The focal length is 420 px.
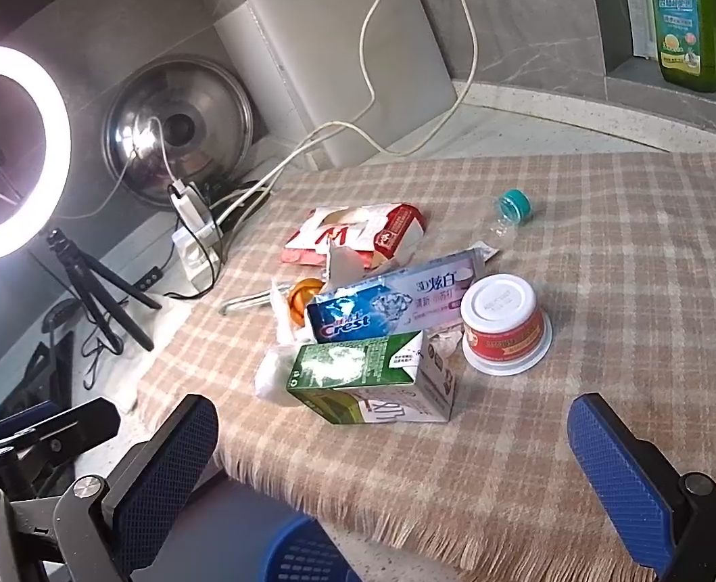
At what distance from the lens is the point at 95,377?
536mm

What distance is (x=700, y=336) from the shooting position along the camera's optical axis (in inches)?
9.13

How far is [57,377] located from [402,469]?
1.920 ft

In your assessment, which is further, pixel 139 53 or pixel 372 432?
pixel 139 53

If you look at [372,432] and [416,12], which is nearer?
[372,432]

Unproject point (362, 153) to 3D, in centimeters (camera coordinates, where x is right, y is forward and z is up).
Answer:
(0.4, 65.5, 22.3)

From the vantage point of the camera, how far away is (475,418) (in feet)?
0.911

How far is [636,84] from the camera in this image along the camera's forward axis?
0.399 meters

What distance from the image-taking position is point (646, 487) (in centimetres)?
6.1

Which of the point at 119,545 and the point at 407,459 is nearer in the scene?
the point at 119,545

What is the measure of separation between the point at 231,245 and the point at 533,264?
436mm

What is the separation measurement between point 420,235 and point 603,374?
260 millimetres

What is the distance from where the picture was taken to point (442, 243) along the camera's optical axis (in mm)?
442

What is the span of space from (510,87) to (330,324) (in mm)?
506

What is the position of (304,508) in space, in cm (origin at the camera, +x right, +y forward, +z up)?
(-4.5, 29.4, -17.0)

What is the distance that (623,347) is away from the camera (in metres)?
0.260

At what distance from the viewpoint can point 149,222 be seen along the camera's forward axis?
2.542ft

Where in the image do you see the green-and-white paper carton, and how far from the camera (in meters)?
[372,382], 0.262 meters
